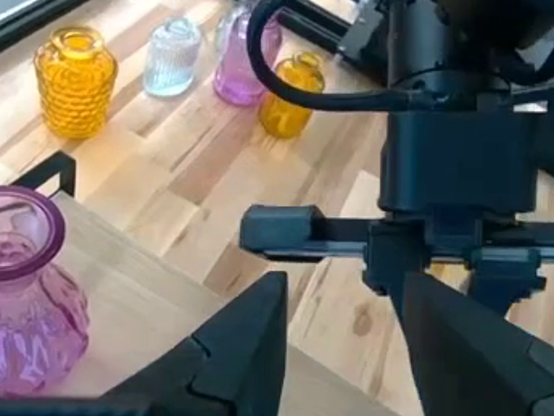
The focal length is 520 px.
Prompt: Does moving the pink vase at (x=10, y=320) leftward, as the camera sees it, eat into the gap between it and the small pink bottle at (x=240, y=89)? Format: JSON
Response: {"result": "no"}

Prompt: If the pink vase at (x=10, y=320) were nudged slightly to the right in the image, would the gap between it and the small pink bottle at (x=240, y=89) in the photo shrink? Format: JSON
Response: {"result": "yes"}

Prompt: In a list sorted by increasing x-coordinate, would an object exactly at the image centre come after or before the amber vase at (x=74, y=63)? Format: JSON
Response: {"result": "after"}

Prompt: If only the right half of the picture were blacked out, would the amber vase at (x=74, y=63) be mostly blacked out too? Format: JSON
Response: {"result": "no"}

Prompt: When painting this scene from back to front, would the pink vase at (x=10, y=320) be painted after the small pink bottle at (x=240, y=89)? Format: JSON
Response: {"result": "yes"}

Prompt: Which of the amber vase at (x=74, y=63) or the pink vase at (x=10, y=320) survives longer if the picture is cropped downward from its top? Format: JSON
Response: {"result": "the pink vase"}

